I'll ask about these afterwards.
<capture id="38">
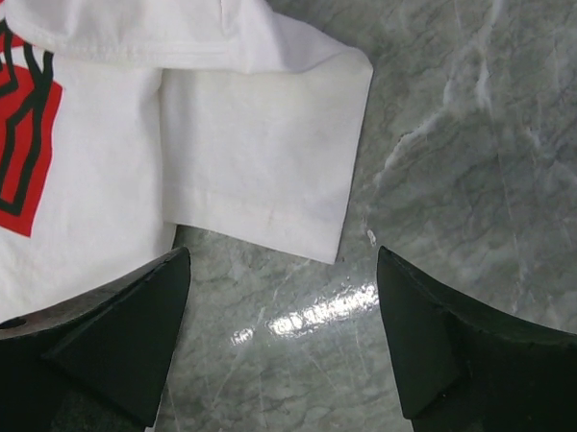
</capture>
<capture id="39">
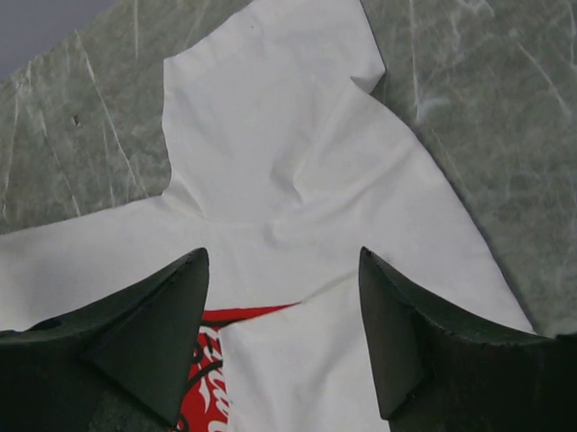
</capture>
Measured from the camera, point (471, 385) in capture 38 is 67mm away.
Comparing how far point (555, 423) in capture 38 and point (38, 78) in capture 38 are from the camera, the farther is point (38, 78) in capture 38.
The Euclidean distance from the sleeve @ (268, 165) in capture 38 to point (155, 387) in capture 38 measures 137mm.
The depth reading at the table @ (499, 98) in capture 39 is 246mm.
